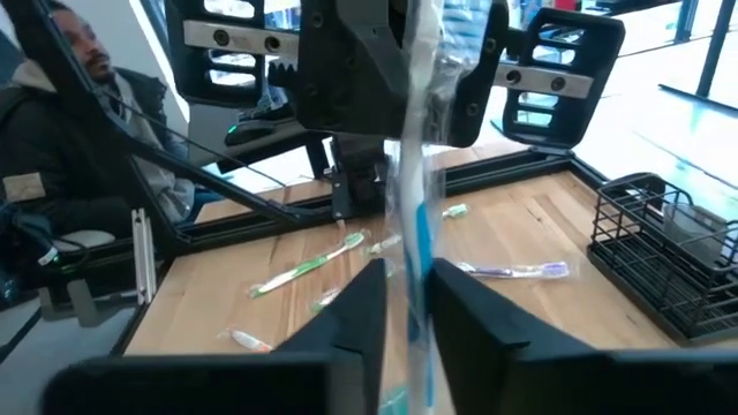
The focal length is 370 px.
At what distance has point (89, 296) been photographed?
1.21 meters

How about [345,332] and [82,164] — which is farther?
[82,164]

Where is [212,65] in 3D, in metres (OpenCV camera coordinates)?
(-0.071, -0.062, 0.162)

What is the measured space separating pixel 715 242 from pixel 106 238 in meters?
1.33

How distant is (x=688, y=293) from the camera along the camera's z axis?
0.39 m

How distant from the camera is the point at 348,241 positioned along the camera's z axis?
2.001 feet

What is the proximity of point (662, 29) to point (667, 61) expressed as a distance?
448 millimetres

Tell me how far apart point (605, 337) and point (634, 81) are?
3672 mm

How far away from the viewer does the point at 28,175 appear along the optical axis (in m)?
1.02

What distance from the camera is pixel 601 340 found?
0.39 meters

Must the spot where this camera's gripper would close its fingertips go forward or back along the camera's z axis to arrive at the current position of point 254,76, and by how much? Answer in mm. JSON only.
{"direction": "forward", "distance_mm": 57}

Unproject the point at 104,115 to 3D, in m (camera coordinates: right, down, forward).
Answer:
(-0.389, -0.131, 0.529)

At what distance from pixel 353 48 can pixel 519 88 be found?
76mm

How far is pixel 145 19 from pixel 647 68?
171.38 inches

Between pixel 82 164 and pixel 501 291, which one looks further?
pixel 82 164

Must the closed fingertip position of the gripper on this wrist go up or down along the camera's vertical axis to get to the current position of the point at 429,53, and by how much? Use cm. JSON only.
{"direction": "up", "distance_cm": 6.2}

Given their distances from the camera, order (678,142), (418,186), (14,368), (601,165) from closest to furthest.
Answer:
(418,186), (601,165), (14,368), (678,142)

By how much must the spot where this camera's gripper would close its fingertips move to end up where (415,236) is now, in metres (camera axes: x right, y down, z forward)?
(0.000, -0.011, -0.011)

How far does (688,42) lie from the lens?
360.2 centimetres

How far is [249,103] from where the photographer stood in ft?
0.56

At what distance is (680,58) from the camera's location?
3364mm

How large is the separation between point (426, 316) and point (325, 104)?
8.9 cm

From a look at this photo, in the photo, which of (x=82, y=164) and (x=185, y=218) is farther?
(x=82, y=164)

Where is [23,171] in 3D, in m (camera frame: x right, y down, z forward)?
(-0.984, -0.101, 1.031)

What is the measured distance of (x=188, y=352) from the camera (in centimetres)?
48.1

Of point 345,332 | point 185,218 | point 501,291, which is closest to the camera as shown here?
point 345,332

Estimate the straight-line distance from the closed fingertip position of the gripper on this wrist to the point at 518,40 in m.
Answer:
0.12
